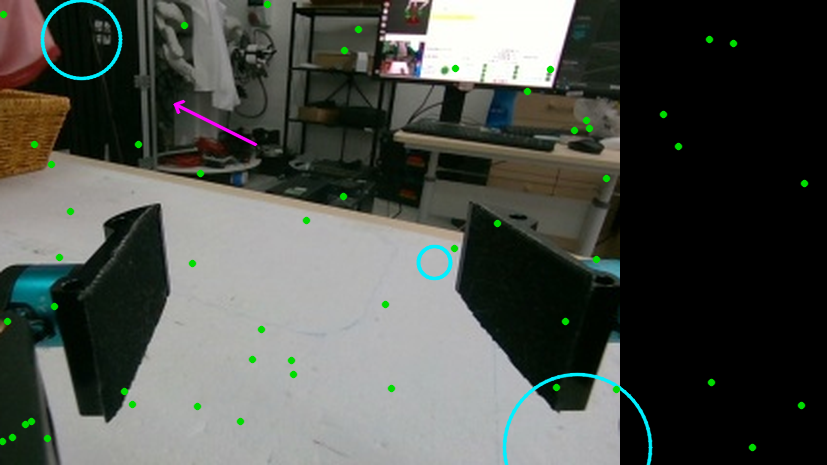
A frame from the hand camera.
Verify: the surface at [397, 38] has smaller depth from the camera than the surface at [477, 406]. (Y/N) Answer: N
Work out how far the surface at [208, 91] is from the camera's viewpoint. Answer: 2.548 metres
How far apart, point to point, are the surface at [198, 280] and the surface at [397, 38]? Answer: 1.540 metres
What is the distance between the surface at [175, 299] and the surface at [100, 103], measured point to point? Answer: 1.890 metres
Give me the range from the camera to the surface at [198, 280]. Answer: 0.271 metres
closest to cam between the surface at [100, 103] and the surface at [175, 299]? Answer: The surface at [175, 299]
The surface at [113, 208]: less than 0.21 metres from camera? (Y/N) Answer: N
